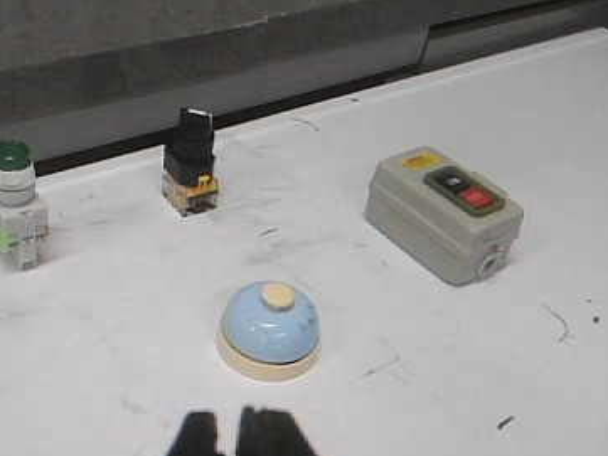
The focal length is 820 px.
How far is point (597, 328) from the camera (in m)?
0.56
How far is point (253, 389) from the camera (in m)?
0.48
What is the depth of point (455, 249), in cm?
55.5
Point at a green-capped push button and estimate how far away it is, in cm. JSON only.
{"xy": [10, 155], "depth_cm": 48.7}
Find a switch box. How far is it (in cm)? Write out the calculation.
Pixel: (437, 209)
Edges: (378, 165), (506, 260)
Size in the image = sqrt((506 - 378)**2 + (260 - 165)**2) = 159 px
True size ~ 11.2 cm
Distance = focal length * true size / size in the image = 820 * 11.2 / 159 = 57.8 cm
